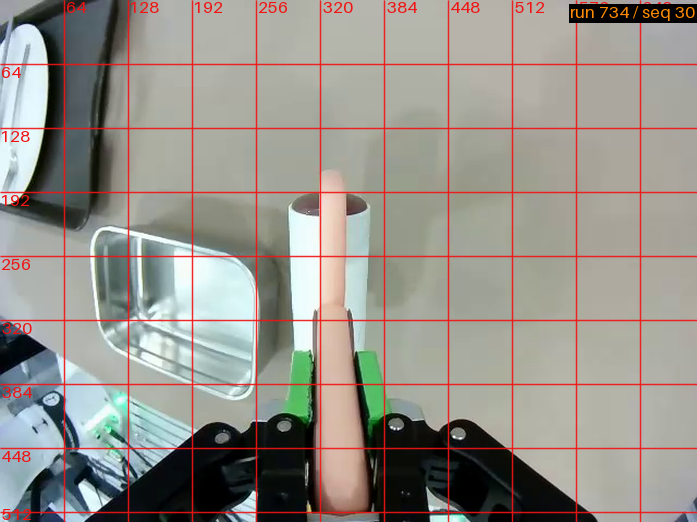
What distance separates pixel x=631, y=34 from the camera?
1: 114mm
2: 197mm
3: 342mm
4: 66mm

2

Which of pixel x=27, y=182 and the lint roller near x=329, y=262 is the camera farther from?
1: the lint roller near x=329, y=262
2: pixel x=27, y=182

2

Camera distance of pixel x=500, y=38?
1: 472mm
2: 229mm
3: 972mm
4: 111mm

2

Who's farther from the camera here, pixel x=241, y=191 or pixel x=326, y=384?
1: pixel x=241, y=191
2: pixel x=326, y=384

1

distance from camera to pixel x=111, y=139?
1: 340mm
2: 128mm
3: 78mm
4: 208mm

1

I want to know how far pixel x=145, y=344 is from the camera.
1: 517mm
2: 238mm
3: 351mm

3

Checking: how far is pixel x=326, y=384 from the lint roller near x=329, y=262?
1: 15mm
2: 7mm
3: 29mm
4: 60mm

4

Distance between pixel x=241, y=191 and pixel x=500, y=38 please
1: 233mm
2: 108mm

1

